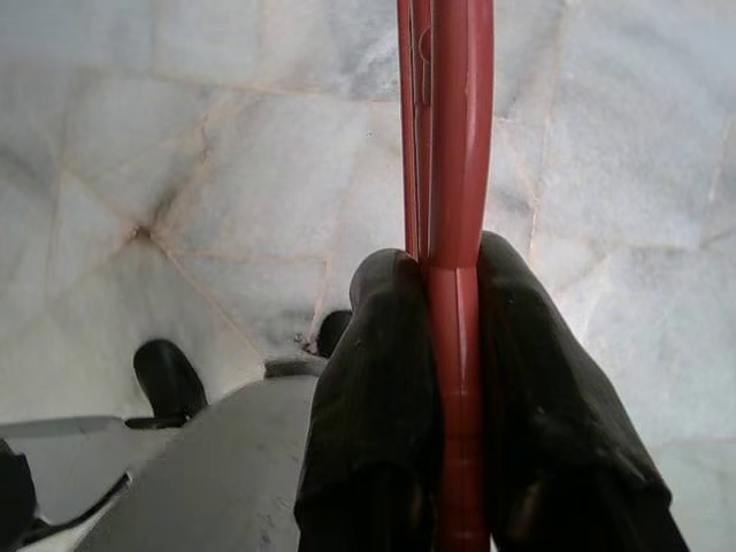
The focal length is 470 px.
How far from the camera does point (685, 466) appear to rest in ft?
2.186

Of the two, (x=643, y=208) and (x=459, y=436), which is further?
(x=643, y=208)

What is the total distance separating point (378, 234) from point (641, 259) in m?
0.376

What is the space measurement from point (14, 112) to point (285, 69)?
0.368 meters

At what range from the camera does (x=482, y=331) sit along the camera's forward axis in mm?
70

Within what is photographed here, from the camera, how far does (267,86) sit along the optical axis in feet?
2.072

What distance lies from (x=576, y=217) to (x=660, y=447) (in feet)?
1.160

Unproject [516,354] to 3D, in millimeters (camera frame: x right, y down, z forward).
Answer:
(20, 12, 62)

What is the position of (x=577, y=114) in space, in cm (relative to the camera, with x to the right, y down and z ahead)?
(29.2, -21.2, 65.1)

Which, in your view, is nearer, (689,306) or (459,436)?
(459,436)

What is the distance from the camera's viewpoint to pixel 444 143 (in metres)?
0.067

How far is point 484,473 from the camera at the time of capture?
65 mm

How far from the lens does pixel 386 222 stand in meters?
0.638

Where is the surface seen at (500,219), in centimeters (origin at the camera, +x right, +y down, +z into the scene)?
(18.1, -6.5, 64.1)

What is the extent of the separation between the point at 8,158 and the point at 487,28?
758 millimetres

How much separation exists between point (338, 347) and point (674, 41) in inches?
31.76

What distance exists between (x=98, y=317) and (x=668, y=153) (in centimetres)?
82.7

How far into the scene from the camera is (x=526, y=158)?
645 mm

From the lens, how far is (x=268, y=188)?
63.2 centimetres

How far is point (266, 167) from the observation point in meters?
0.632
